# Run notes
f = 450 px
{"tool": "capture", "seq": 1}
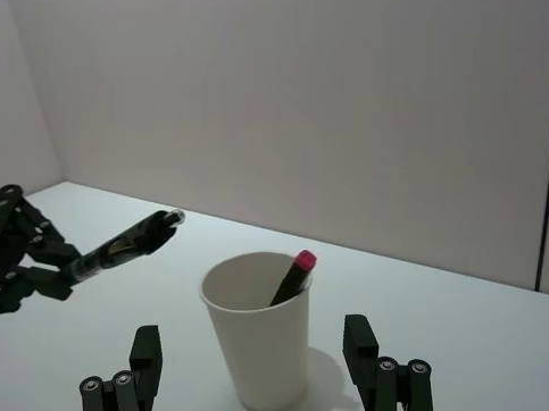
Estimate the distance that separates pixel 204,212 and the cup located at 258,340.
Roughly 445 mm.
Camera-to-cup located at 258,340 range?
323 mm.
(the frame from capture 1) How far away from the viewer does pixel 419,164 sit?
Roughly 491 mm from the viewpoint.
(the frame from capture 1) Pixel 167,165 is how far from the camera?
754 mm, roughly.
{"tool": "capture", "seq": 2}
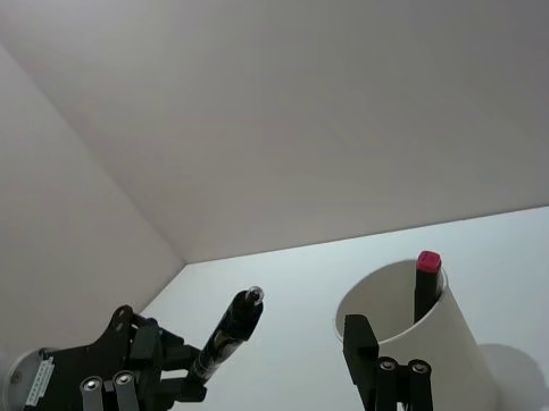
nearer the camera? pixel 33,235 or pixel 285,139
Pixel 285,139 is the nearer one.
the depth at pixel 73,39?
The camera is 757 mm from pixel 73,39.
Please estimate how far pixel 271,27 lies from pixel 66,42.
My estimate is 453 mm.
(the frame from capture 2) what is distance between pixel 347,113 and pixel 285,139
Close to 114 mm.
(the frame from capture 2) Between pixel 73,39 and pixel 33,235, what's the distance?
They're about 371 mm apart.
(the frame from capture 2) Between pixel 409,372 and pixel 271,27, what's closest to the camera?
Pixel 409,372 is in front.
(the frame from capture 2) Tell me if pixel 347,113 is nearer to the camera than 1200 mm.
yes
